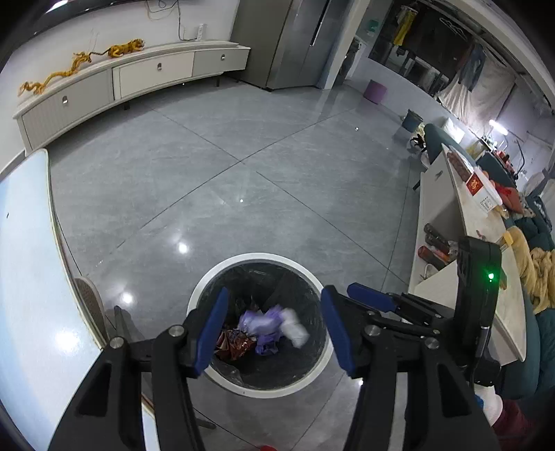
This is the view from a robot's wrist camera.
Looking through the camera, the surface at column 201, row 64 is about 111 centimetres away.
The surface at column 185, row 110 appears at a camera distance of 109 centimetres.
The straight-line distance between the surface at column 201, row 64 and the surface at column 185, row 110 is 46 centimetres.
Seen from the camera, the surface at column 126, row 311 lies at a depth of 46 centimetres.
From the surface at column 206, row 336 to the surface at column 343, row 135 it is 163 centimetres.
Looking through the camera, the surface at column 379, row 337 is about 7 centimetres away.
The vector from the surface at column 337, row 320 to the surface at column 379, row 337 has a length of 2 centimetres.
